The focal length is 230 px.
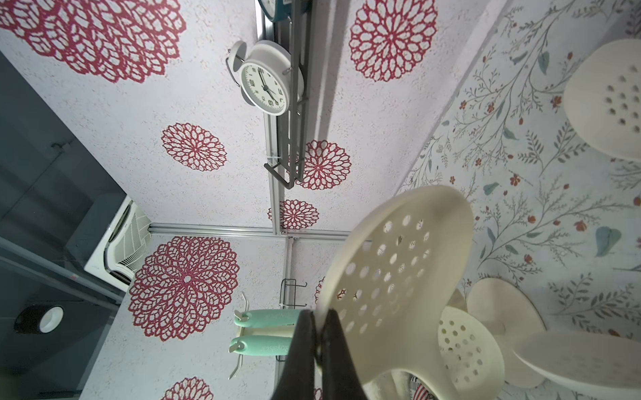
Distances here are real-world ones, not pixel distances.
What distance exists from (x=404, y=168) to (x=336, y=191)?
0.790 feet

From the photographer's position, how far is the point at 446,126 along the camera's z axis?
1.722ft

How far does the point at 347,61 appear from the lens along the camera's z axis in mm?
491

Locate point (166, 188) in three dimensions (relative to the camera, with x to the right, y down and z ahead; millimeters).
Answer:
(-535, -38, 779)

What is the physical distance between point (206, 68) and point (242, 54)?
134mm

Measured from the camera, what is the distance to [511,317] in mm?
353

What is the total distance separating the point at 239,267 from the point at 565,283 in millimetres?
916

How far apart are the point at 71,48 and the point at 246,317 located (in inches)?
23.63

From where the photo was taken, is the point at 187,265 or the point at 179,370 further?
the point at 187,265

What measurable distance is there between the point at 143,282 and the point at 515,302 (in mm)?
1090

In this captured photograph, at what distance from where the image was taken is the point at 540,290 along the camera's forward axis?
31.5 cm

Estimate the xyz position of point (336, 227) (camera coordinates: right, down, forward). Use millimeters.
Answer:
(70, 114, 1014)

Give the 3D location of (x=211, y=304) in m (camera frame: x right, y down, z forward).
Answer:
(-0.405, 0.359, 0.840)

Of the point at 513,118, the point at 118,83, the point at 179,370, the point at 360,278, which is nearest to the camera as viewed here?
the point at 360,278

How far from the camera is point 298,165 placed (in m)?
0.583

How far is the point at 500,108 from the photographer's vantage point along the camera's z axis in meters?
0.386

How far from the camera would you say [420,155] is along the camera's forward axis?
2.070ft

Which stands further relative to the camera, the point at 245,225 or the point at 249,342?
the point at 245,225

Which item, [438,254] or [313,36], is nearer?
[438,254]

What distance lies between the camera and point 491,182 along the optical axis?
40.0 cm

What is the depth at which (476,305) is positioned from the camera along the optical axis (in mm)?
421

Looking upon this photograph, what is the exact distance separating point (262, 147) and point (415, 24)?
0.452 meters

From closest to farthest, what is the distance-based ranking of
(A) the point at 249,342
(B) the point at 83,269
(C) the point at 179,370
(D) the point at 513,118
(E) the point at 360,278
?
1. (E) the point at 360,278
2. (A) the point at 249,342
3. (D) the point at 513,118
4. (C) the point at 179,370
5. (B) the point at 83,269
